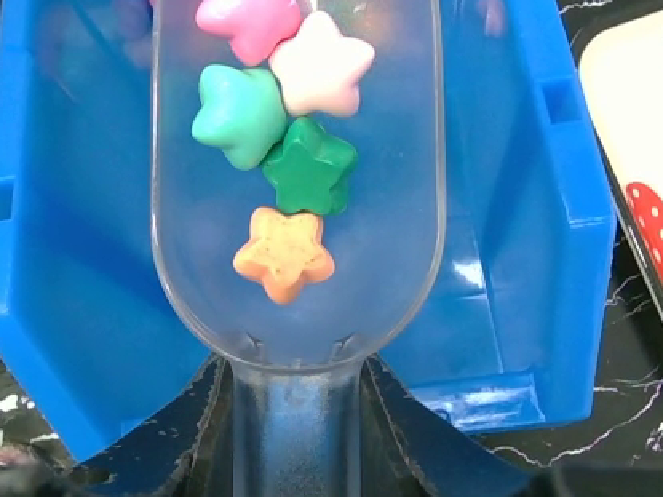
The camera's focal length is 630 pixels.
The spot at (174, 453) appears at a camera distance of 3 inches.
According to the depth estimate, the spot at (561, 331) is 6 inches from the camera.
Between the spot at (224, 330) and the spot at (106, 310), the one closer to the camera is the spot at (224, 330).
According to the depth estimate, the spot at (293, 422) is 5 inches from the camera.
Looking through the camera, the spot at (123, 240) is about 9 inches away.
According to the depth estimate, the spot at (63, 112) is 7 inches from the camera.
